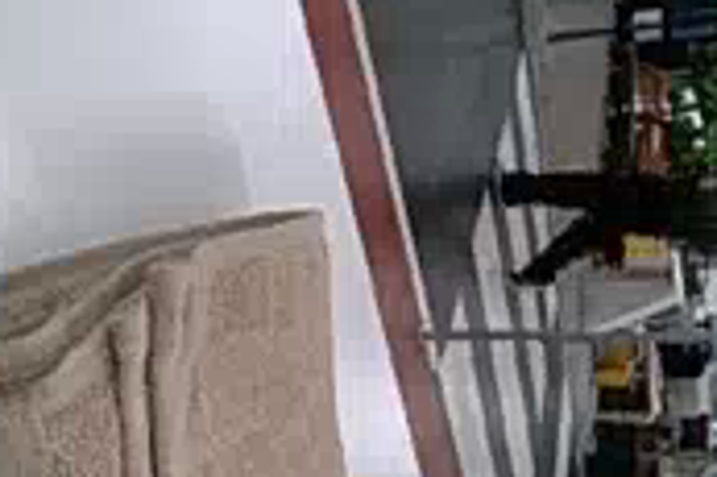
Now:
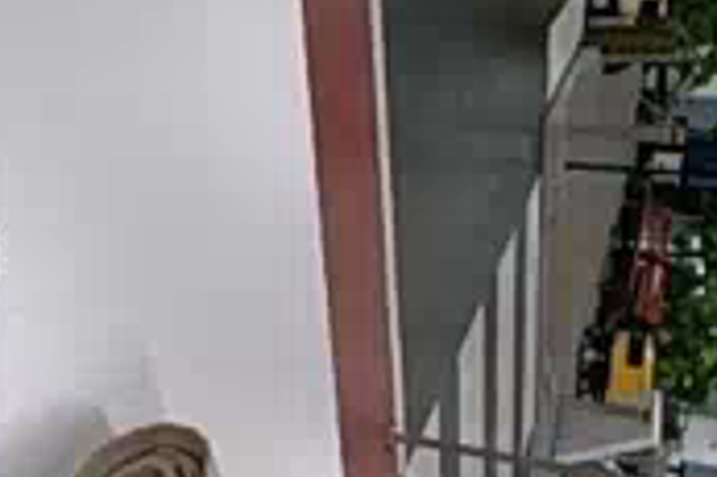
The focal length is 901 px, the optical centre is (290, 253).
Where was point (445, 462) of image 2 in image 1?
[477, 352]
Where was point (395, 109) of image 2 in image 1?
[367, 5]
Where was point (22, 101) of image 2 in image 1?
out of view
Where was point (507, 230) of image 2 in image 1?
[501, 115]
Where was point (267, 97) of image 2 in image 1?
out of view
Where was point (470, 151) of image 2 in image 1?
[450, 37]
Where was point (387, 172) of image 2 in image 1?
[370, 71]
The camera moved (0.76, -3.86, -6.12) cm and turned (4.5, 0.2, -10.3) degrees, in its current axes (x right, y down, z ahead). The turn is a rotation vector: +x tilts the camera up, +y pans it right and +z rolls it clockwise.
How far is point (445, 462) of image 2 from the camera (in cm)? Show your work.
Match in image 1: (477, 352)
Lens distortion: small
Corrected for the turn = (477, 352) rotated by (-4.5, -0.2, 10.3) degrees = (449, 456)
Disparity in y = 456 − 462 = -6 px, too small to triangulate
Estimated depth ≈ 461.4 cm
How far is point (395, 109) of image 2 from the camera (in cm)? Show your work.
Match in image 1: (367, 5)
Lens distortion: small
Corrected for the turn = (367, 5) rotated by (-4.5, -0.2, 10.3) degrees = (399, 96)
Disparity in y = 96 − 109 = -13 px
Pixels from centre = 96 − 253 = -157 px
Depth = (focal length × move down − pixels from centre × move ahead) ÷ disparity = (901 × (-3.86) − (-157) × (-6.12)) ÷ (-13) = (-3477.86 − 960.84) ÷ (-13) = -4438.7 ÷ (-13) = 341.4 cm
